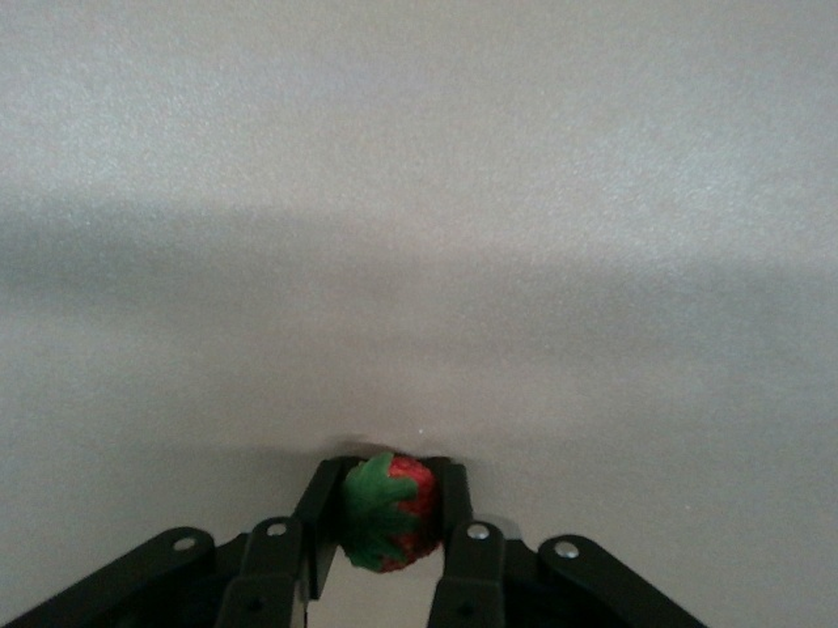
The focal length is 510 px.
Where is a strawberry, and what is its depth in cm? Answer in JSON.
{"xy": [390, 491], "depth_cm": 13.6}
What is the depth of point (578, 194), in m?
0.14
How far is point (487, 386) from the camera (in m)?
0.15
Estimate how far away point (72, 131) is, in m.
0.14
